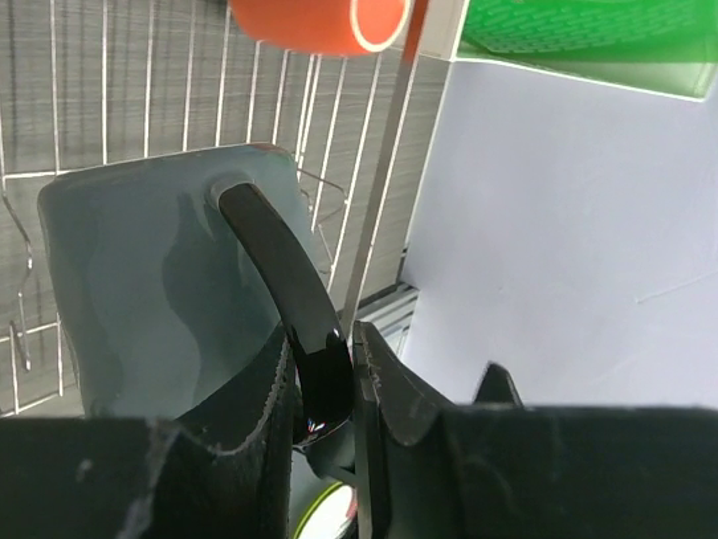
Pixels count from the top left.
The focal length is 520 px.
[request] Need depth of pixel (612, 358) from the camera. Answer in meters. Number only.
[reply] 0.711
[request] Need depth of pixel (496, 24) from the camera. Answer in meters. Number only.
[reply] 0.548
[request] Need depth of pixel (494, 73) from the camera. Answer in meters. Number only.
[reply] 0.705
